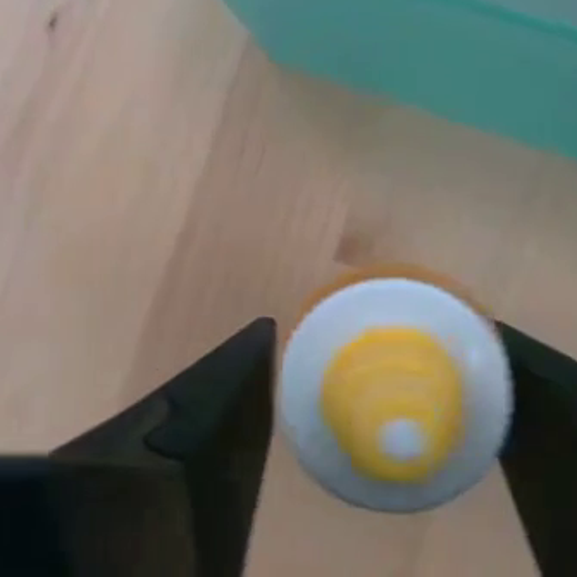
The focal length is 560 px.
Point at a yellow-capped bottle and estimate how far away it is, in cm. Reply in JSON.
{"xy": [395, 372], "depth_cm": 6.1}
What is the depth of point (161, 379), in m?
0.159
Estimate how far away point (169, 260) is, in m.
0.165
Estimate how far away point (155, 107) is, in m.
0.172
